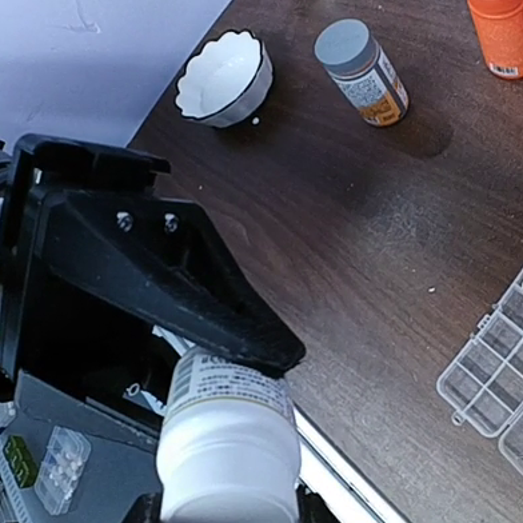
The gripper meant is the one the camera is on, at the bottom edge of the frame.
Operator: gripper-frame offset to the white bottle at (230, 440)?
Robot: 0.0 cm left, 2.1 cm up, 0.3 cm forward.
